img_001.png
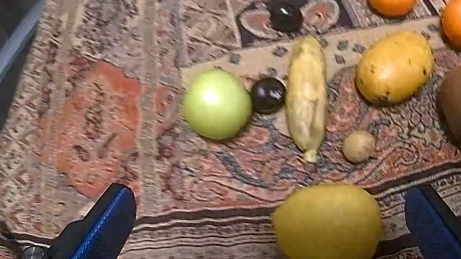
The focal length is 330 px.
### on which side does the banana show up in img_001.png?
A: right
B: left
A

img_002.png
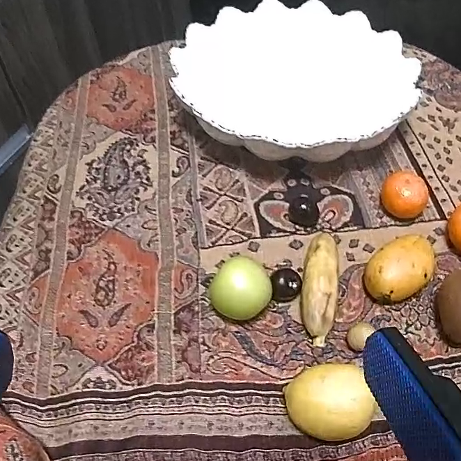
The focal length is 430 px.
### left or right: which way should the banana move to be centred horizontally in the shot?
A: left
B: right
A

